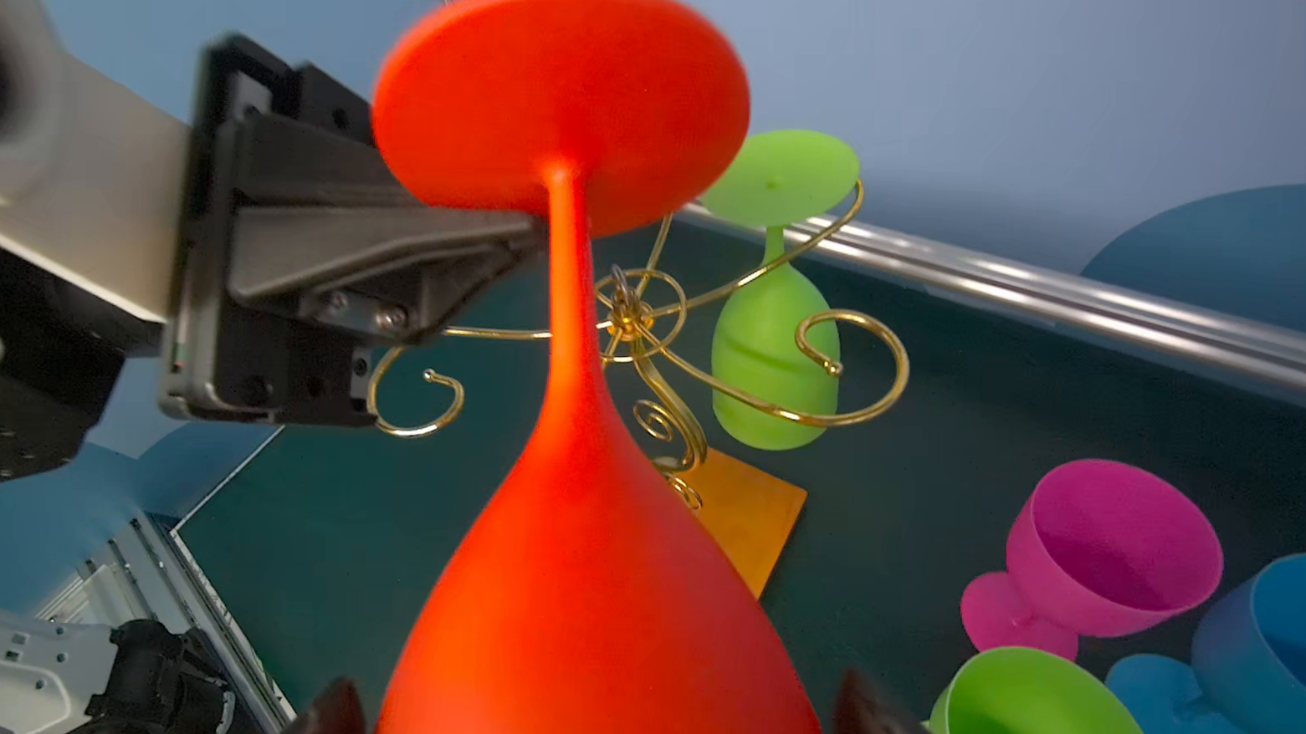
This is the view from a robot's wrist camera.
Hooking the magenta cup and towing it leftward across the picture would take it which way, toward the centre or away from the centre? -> toward the centre
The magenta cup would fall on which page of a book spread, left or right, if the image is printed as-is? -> right
